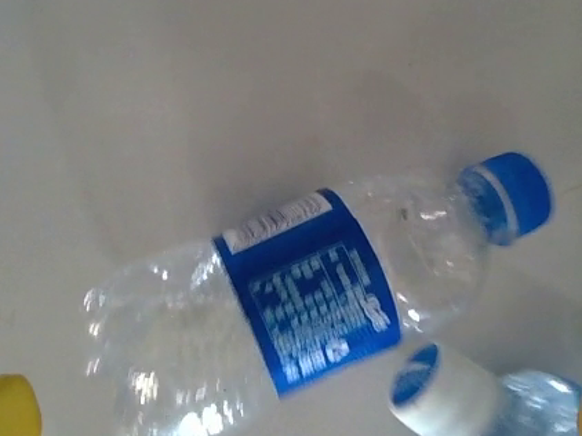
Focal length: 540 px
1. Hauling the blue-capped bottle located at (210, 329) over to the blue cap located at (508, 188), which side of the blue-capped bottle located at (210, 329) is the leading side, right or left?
right
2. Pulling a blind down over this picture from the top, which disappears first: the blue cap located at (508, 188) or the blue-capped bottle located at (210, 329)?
the blue cap
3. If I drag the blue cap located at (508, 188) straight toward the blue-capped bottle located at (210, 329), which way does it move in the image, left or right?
left
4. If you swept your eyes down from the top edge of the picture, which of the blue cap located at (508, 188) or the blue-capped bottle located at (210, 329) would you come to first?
the blue cap
